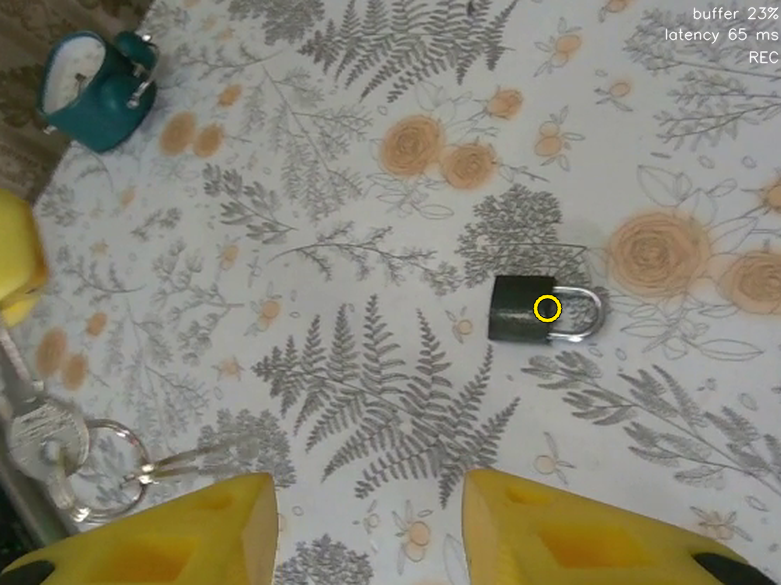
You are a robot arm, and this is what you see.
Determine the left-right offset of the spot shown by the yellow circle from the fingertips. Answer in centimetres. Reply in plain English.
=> 8.2 cm to the right to line up with the spot shown by the yellow circle.
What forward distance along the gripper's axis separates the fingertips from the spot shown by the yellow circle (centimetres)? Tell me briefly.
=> 14.8 cm ahead.
